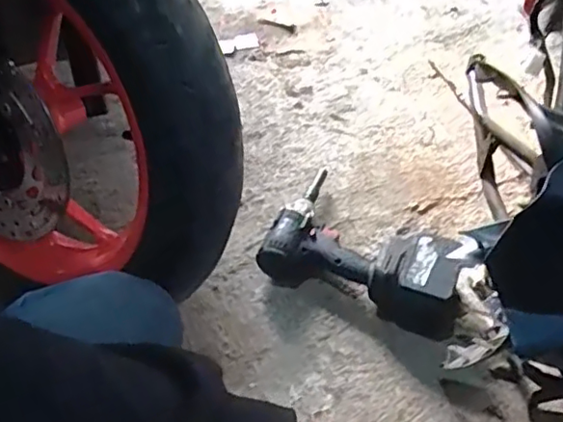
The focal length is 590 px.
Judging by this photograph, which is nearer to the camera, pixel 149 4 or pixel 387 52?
pixel 149 4

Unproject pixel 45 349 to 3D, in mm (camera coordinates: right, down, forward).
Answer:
(-117, 69, 292)

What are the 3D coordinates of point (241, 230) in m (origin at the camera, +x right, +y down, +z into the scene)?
(-0.060, 0.030, 0.886)

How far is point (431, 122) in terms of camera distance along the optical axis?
1060 mm

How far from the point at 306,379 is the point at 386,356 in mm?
107

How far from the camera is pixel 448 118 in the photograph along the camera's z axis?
3.495 feet

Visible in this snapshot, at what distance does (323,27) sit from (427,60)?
0.247m

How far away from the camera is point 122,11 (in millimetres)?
520

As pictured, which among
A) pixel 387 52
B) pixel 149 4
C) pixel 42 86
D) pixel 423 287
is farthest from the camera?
pixel 387 52

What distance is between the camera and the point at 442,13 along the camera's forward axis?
1.328 meters

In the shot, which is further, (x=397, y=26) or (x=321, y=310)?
(x=397, y=26)

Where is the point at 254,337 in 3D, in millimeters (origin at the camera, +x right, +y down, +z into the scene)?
(-36, 165, 766)

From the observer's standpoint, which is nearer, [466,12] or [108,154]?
[108,154]

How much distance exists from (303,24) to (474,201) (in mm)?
598

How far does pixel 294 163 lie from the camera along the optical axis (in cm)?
99.3

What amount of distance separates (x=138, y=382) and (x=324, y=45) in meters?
1.053

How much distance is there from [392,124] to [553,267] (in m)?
0.640

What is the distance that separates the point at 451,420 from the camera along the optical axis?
69.0 cm

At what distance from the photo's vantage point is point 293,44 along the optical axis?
1.239 meters

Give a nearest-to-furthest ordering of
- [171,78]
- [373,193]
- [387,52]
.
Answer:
[171,78] < [373,193] < [387,52]

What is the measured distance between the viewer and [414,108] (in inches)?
43.03

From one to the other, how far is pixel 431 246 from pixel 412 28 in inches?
27.02

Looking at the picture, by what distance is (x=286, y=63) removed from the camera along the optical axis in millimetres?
1203
